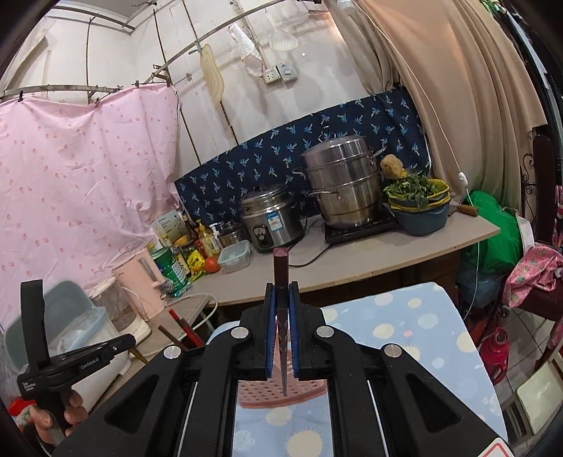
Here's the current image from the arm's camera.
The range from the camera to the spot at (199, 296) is 76.1cm.
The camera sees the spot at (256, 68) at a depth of 80.6cm.
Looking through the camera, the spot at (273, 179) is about 113.1cm away.
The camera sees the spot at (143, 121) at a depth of 91.8cm.
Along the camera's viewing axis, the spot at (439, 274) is 66.8cm out.
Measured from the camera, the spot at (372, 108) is 89.0cm away.
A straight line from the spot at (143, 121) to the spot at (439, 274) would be 161.6cm long.
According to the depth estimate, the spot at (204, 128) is 117.9cm from the camera.
